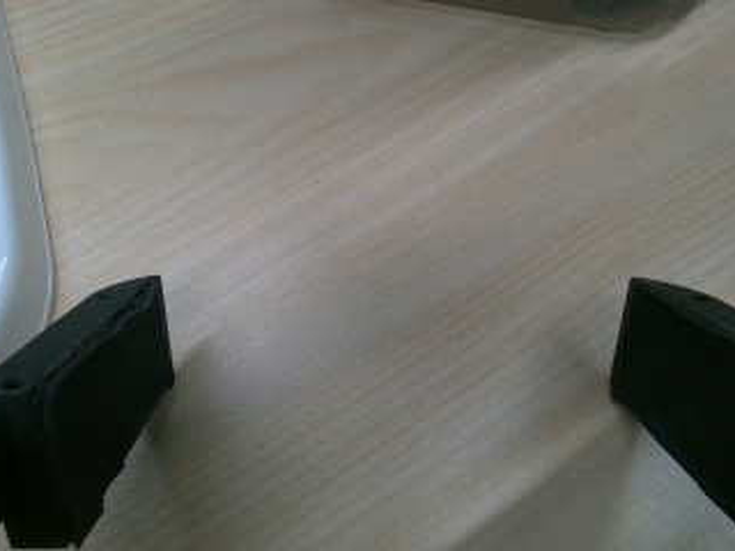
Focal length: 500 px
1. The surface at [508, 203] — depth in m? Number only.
0.123
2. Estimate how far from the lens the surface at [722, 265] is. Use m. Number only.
0.117
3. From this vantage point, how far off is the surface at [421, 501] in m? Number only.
0.094
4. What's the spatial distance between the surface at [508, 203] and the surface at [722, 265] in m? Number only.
0.050
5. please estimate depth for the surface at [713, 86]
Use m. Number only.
0.142
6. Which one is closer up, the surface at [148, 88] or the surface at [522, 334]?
surface at [522, 334]
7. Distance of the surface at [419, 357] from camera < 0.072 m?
no
